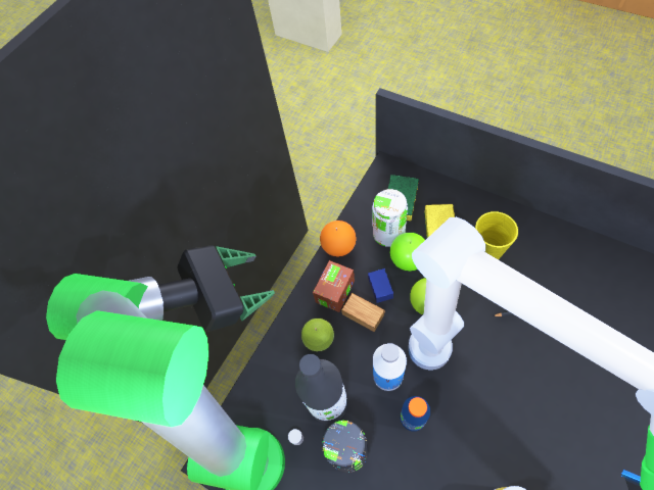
Q: Can you tell how far the block located at column 363, row 312 is from the camera? Report lengths in cm. Answer in a sentence.
A: It's roughly 100.1 centimetres from the lens.
Q: Is it more than 70 centimetres from the camera to point column 268, row 478?
A: yes
Q: What's the range from the camera to point column 129, row 189? Report lengths in cm. Tell me briefly.
A: About 95.6 centimetres.
Q: Please report the distance between the lens and the box located at column 333, row 286. Report lengths in cm. Tell me briefly.
A: Around 100.3 centimetres.
Q: How far is the bottle located at column 415, row 413 away from point column 129, row 189? Report lengths in cm. Answer in a sentence.
A: That's roughly 67.8 centimetres.
Q: How much depth separates the bottle located at column 415, row 413 from point column 328, row 69? Report lengths in cm. Answer in a sentence.
A: It's 153.7 centimetres deeper.
